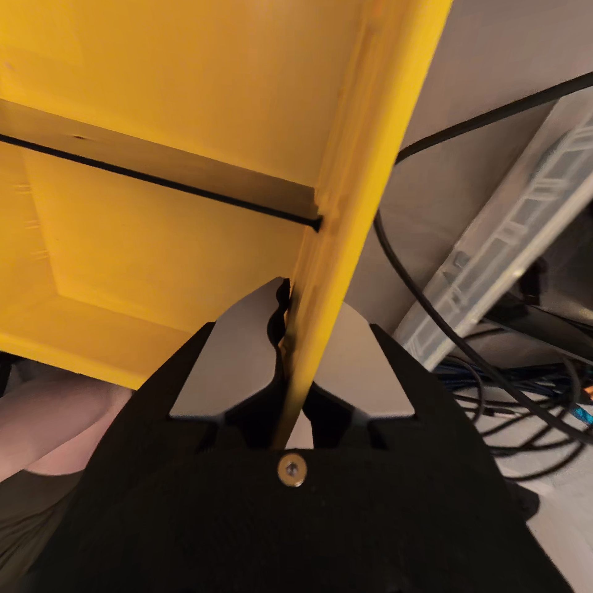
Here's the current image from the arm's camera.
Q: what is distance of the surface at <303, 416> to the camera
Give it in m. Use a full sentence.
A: In camera coordinates, the surface at <303, 416> has a depth of 0.352 meters.
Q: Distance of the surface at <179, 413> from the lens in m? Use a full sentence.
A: The z-distance from the camera to the surface at <179, 413> is 0.065 meters.
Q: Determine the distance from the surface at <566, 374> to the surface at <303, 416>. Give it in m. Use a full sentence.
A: The segment joining the surface at <566, 374> and the surface at <303, 416> has a length of 0.281 meters.
